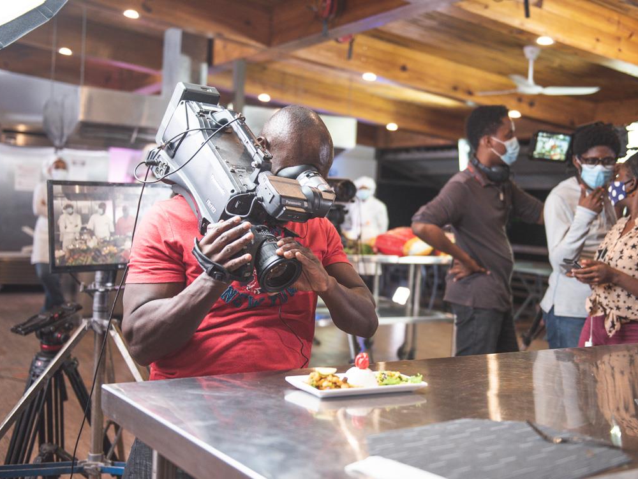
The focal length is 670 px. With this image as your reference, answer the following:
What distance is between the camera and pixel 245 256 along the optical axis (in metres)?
1.22

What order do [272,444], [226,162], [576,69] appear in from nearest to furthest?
[272,444], [226,162], [576,69]

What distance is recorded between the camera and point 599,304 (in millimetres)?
2268

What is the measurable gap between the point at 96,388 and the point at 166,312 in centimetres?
86

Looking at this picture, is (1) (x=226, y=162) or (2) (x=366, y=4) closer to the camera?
(1) (x=226, y=162)

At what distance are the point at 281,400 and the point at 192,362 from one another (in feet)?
1.27

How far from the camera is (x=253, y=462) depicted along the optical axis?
83 cm

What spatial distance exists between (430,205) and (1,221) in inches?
281

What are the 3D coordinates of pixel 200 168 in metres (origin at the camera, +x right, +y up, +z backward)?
(-0.23, 0.14, -1.33)

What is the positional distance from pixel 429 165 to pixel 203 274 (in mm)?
10272

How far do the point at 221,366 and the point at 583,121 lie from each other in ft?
23.0

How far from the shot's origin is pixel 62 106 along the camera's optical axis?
224 inches

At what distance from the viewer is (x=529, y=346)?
593 cm

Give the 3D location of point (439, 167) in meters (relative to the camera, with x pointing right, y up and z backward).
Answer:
(2.00, 1.19, -11.11)

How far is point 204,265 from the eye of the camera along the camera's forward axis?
1251mm

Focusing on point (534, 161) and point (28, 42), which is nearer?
point (28, 42)

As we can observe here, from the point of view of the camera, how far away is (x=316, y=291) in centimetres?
145

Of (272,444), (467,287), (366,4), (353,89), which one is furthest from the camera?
(353,89)

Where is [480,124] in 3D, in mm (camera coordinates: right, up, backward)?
(733, 524, -3029)

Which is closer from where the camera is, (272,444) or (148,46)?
(272,444)

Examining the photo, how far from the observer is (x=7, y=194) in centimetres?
853

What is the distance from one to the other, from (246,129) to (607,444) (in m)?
0.86

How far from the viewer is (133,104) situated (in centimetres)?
558
